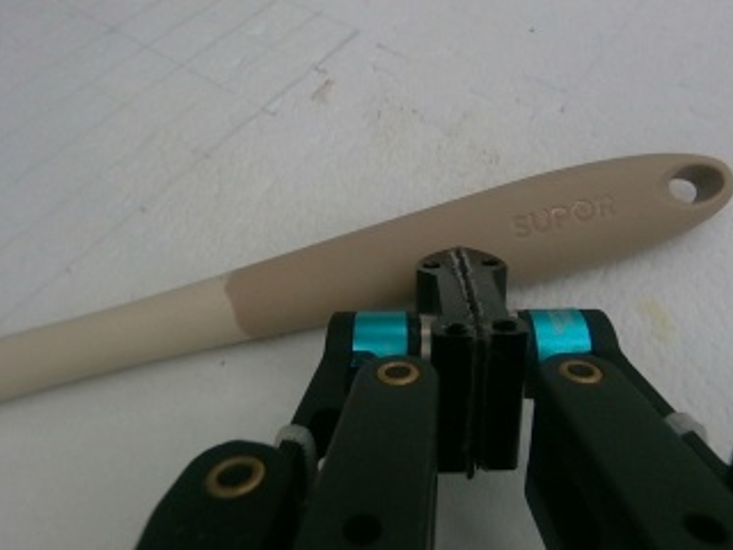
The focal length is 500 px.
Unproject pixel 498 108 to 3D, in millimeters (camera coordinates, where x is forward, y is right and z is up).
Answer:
(147, 40, 50)

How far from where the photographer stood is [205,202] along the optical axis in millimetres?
139

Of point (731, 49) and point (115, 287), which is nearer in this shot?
point (115, 287)

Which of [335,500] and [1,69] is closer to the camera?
[335,500]

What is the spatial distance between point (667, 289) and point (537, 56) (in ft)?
0.295

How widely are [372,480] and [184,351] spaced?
2.96 inches

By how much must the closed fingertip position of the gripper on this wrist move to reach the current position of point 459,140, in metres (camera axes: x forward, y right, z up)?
(0.030, 0.009, 0.045)

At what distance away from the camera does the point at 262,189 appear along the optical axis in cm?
13.9

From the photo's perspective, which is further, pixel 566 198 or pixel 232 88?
pixel 232 88

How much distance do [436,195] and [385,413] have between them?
0.268 feet

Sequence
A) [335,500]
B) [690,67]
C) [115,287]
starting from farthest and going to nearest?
[690,67], [115,287], [335,500]

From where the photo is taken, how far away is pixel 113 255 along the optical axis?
5.22 inches

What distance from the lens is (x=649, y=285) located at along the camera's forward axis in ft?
0.365

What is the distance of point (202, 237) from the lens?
5.23 inches

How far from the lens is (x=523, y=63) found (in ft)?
0.514

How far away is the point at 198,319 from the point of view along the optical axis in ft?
0.366

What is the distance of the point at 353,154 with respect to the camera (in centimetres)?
14.3

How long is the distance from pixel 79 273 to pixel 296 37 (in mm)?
105

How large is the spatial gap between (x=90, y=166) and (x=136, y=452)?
3.49 inches

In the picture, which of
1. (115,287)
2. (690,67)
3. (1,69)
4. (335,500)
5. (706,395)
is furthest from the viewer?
(1,69)

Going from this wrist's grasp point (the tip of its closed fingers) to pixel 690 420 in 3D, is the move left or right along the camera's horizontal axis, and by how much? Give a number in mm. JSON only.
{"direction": "right", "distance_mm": 25}

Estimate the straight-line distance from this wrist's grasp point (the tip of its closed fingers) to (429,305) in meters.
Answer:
0.021

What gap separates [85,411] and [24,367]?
1.6 centimetres

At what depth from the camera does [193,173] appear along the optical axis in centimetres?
14.5

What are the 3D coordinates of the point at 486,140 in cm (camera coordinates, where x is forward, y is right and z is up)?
(14.0, 3.5, 3.8)

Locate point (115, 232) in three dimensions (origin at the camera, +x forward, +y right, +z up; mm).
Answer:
(137, -66, 11)

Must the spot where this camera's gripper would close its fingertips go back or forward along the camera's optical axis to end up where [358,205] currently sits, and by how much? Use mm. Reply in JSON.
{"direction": "forward", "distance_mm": 22}
